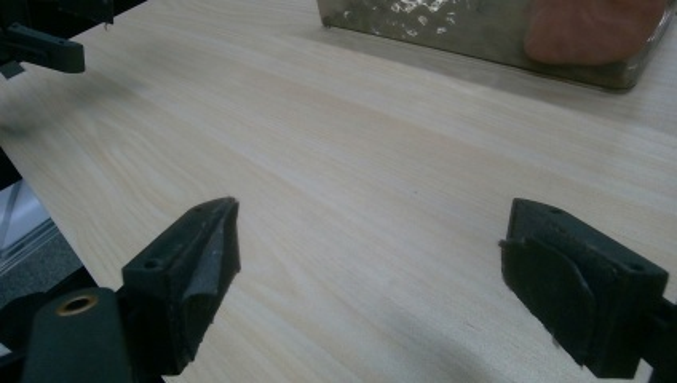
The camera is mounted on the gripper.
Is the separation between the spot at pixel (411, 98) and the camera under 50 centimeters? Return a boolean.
True
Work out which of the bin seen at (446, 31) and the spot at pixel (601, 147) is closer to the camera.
spot at pixel (601, 147)
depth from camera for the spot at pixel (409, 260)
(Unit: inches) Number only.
6.4
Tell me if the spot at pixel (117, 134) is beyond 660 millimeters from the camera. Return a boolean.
False
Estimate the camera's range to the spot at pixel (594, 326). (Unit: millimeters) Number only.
68
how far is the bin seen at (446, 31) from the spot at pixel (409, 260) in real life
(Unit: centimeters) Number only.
17.9
